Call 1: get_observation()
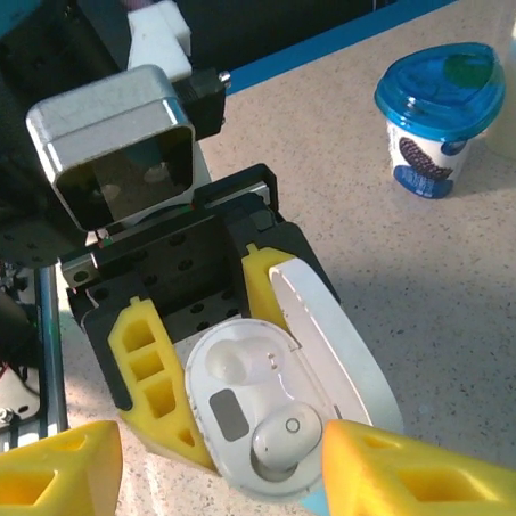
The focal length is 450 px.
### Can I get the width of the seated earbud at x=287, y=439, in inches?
0.6 inches

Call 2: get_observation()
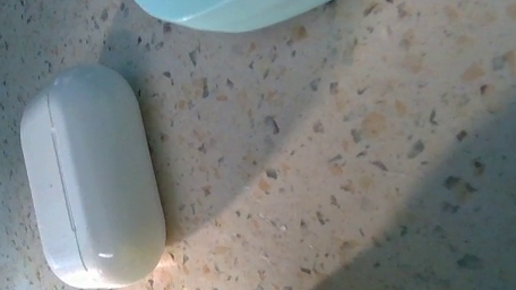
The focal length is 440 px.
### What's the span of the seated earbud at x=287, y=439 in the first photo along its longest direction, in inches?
0.9 inches

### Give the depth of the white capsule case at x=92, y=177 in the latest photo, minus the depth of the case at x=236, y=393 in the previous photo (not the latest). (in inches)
-1.4 inches

